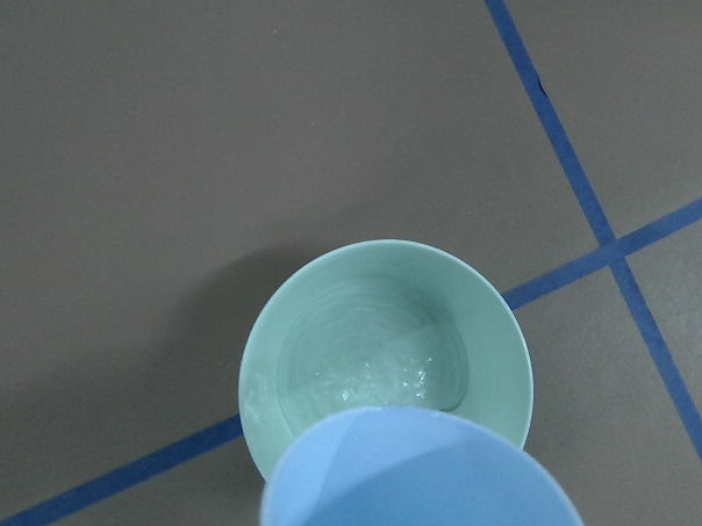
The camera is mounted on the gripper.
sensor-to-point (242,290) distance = 10.2 inches
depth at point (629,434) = 10.7 inches
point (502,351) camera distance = 9.3 inches
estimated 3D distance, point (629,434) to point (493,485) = 5.6 inches
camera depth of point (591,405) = 10.6 inches
